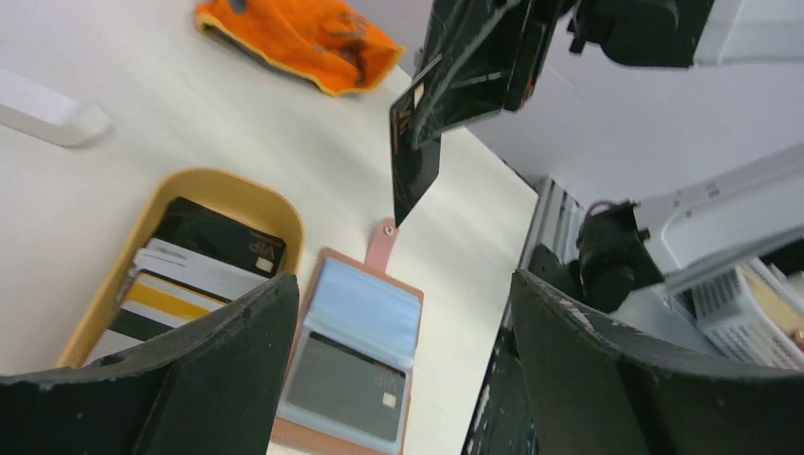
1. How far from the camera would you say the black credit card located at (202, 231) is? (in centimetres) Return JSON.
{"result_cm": 28.8}
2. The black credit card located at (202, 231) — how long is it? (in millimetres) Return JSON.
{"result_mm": 85}
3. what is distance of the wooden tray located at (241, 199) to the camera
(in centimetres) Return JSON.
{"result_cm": 30.9}
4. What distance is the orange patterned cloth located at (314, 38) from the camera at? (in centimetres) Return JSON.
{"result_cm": 50.5}
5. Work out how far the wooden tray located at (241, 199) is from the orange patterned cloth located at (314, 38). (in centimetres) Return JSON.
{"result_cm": 29.0}
